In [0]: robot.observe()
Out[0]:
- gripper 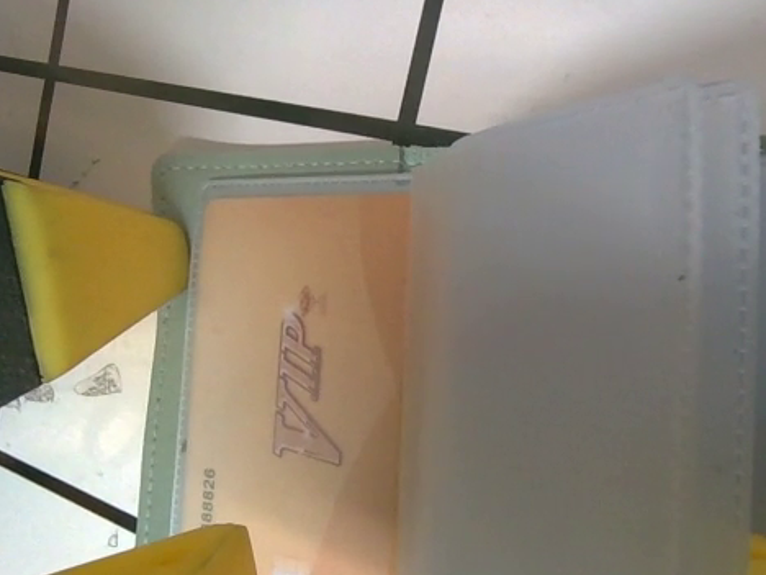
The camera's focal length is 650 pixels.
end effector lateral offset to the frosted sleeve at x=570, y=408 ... right by 0.013 m
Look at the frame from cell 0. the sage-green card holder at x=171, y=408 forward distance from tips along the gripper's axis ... 0.050 m
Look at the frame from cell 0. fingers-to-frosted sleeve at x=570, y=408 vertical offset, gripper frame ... up by 0.031 m
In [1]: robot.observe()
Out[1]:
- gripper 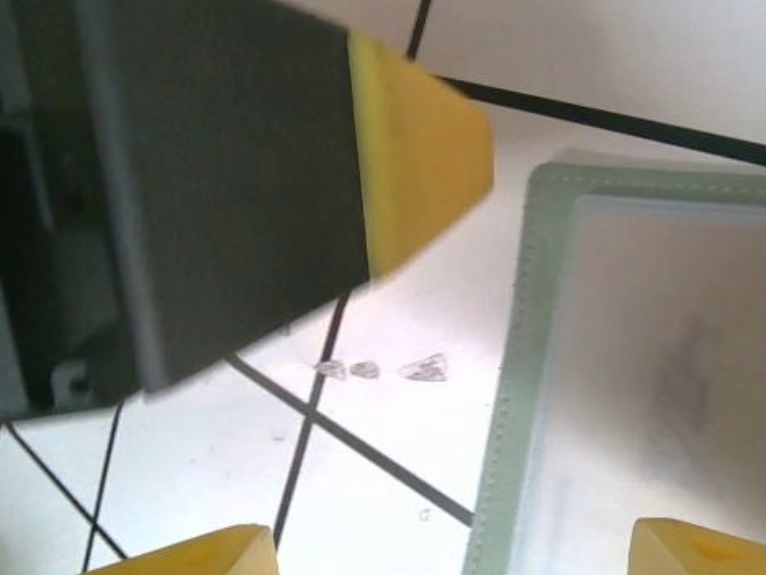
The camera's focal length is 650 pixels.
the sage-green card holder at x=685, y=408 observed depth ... 0.124 m
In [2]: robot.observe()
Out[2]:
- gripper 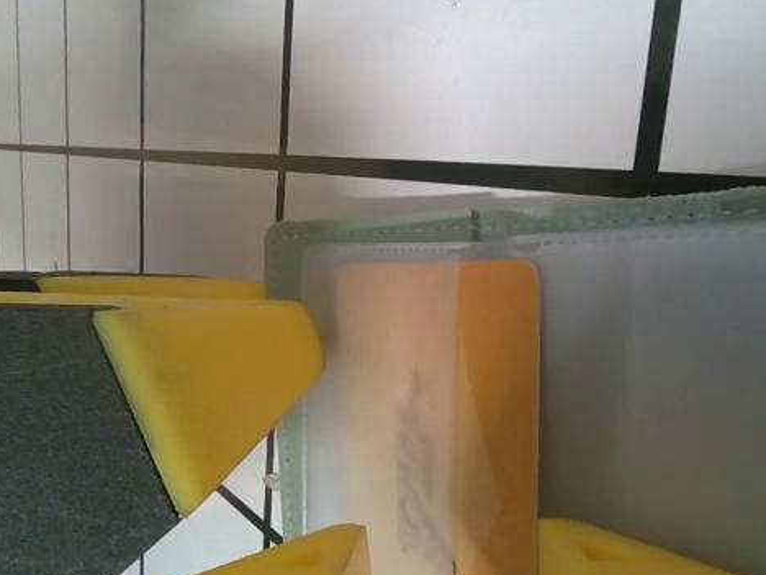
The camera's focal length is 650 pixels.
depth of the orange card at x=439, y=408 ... 0.104 m
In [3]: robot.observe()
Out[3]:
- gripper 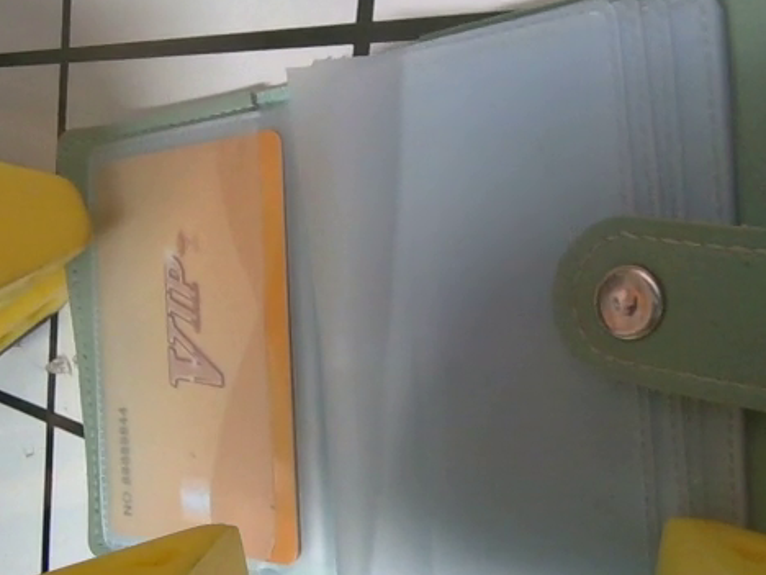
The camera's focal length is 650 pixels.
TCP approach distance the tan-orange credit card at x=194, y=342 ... 0.052 m
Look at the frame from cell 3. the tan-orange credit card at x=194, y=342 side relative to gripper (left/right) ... left
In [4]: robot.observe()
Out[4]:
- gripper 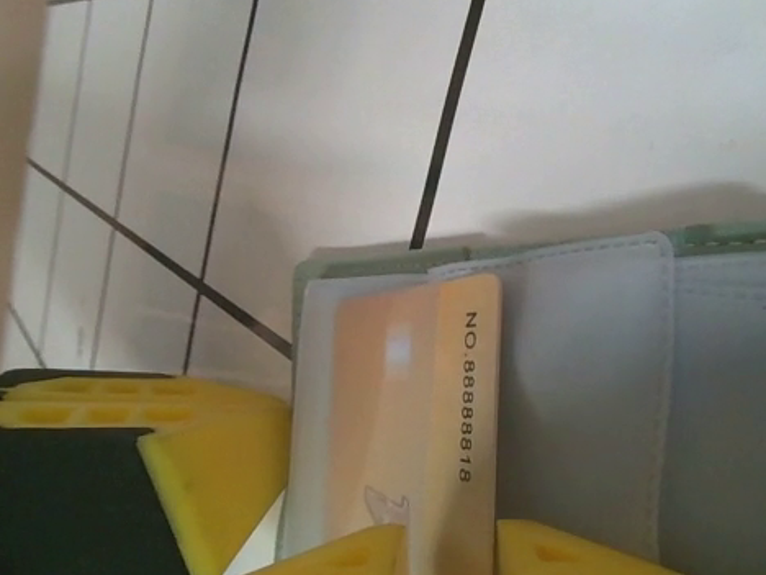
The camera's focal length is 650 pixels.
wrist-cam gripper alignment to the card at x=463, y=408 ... right by 0.002 m / up by 0.015 m
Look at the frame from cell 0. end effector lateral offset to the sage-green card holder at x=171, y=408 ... left by 0.061 m
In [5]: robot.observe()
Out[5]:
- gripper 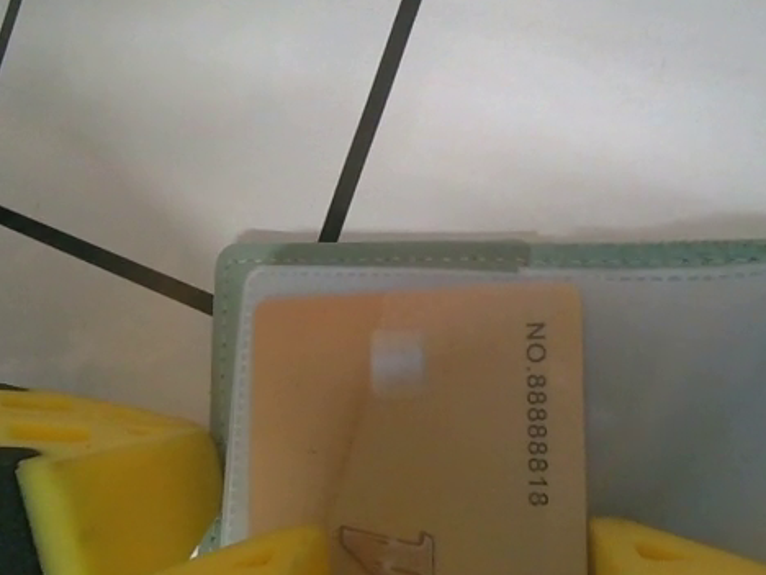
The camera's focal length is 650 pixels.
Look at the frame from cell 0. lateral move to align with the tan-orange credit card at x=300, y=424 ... left by 0.029 m
